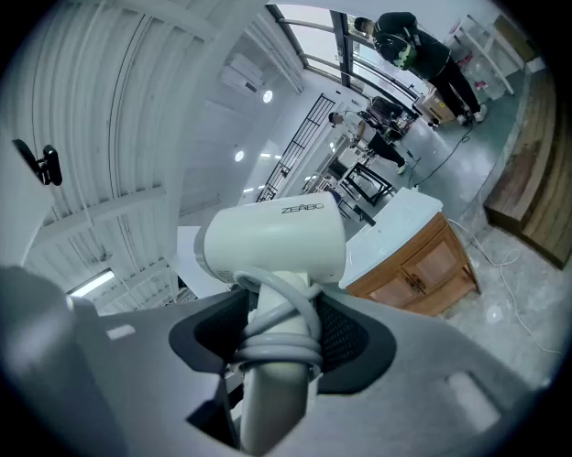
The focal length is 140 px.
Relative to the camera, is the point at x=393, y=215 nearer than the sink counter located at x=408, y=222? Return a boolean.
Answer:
false
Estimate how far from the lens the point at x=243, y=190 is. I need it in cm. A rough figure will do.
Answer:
814 centimetres
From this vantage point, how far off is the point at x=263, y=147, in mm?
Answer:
6551 millimetres
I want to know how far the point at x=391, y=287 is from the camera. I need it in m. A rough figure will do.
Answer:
0.54 metres
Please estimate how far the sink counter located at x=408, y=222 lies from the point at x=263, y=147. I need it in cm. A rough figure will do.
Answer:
759 centimetres
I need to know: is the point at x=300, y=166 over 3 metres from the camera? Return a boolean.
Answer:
true
